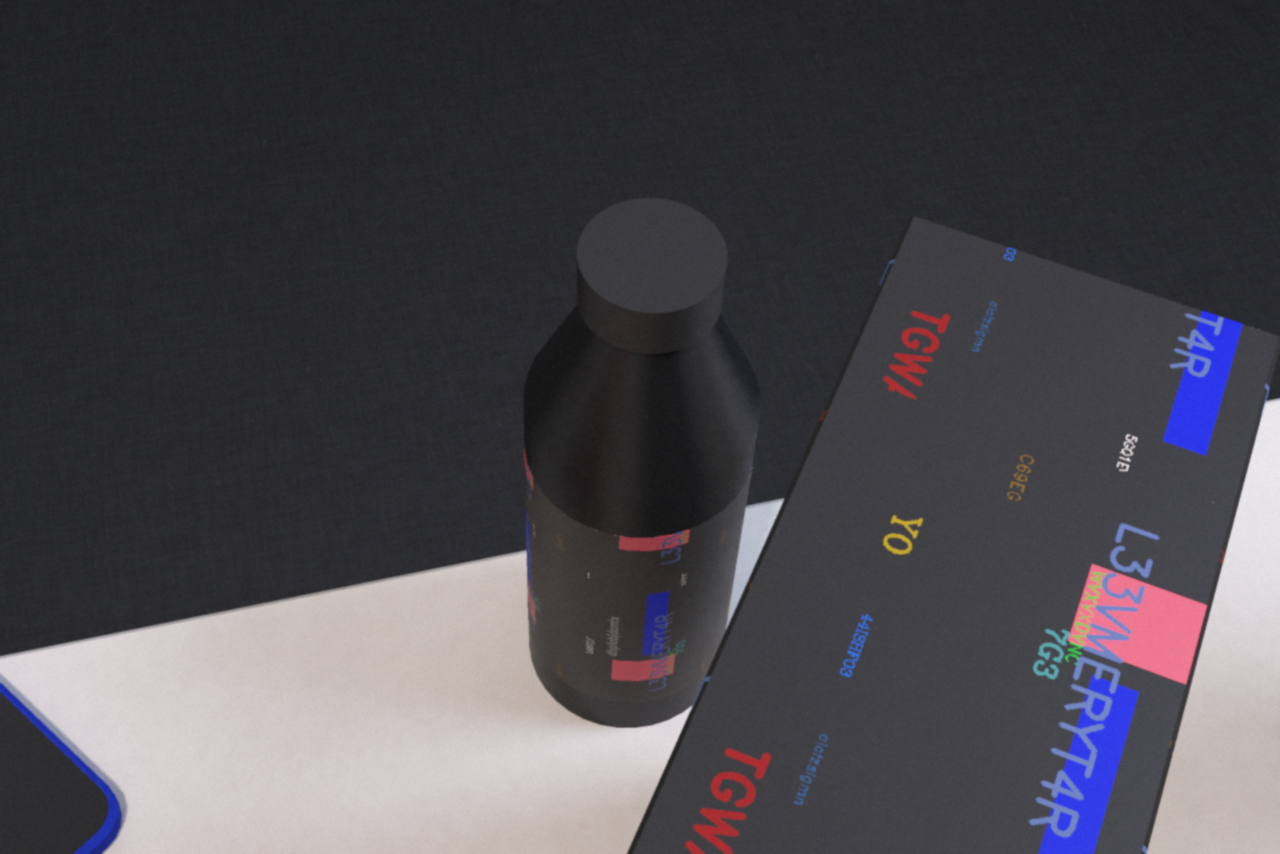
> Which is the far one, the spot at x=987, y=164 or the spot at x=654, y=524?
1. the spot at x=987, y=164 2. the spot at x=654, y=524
1.
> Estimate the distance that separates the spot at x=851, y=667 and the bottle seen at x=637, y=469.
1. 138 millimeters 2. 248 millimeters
1.
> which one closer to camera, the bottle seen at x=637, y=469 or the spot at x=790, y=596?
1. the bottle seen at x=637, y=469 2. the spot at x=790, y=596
2.
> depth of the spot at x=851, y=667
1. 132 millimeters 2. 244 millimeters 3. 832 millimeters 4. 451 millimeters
2.
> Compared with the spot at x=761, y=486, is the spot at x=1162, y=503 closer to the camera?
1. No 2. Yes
2.
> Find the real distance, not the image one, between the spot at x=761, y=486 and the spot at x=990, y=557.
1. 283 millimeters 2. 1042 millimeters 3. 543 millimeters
2.
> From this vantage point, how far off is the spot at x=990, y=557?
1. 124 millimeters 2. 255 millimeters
2.
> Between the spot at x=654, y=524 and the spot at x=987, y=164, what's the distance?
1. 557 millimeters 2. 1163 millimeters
2.
